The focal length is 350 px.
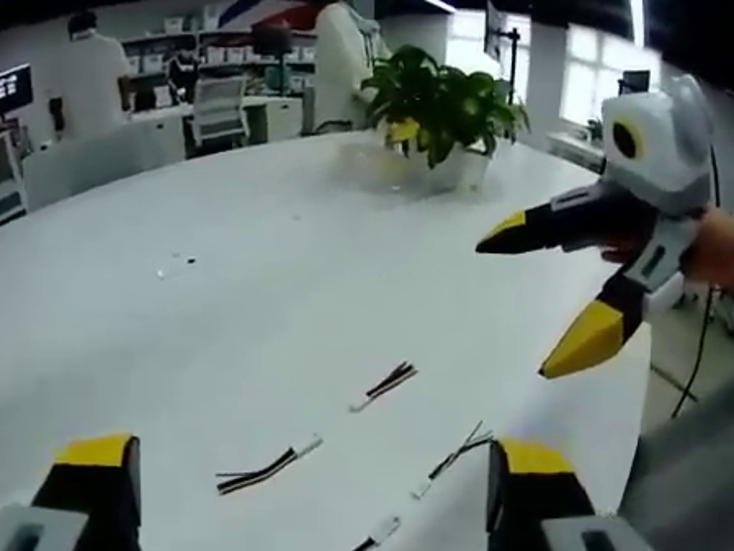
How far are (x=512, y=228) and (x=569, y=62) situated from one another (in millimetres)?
5686

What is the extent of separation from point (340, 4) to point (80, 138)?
1357mm

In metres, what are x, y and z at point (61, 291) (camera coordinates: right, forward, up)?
(-0.433, 0.350, -0.021)

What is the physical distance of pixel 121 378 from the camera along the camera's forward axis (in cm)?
26.2

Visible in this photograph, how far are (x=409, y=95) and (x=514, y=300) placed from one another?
1.522 ft

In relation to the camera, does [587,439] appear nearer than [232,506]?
No

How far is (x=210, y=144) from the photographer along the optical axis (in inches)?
106.02

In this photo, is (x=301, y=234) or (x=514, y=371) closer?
(x=514, y=371)

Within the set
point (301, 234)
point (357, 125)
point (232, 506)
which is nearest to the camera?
point (232, 506)

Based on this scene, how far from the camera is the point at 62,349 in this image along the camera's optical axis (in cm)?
27.1

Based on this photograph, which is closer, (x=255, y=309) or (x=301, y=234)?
(x=255, y=309)

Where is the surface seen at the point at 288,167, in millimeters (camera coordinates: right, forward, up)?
(-198, 848, 281)

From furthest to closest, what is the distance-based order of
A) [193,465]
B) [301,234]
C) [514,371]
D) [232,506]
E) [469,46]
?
1. [469,46]
2. [301,234]
3. [514,371]
4. [193,465]
5. [232,506]

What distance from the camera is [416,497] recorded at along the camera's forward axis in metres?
0.21

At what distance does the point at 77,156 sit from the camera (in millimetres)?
678

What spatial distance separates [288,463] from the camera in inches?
8.99

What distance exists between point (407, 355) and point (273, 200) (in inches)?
17.55

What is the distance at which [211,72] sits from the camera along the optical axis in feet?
14.48

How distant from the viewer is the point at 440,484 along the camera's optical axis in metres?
0.23

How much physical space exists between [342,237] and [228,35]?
565.3 centimetres

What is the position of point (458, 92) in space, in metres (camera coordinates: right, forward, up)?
(0.194, 0.610, 0.365)

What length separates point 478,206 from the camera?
2.361ft

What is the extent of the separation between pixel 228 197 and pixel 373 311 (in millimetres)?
444
